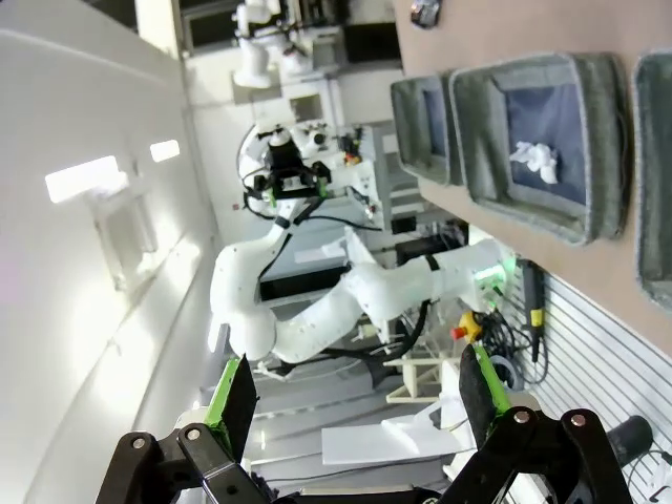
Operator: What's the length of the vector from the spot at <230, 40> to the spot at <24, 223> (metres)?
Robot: approx. 5.38m
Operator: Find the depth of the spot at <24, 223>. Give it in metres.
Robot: approx. 1.65m
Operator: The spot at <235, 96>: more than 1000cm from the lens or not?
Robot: nope
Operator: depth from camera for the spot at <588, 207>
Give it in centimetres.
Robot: approx. 34cm
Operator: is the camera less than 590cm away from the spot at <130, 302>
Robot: yep
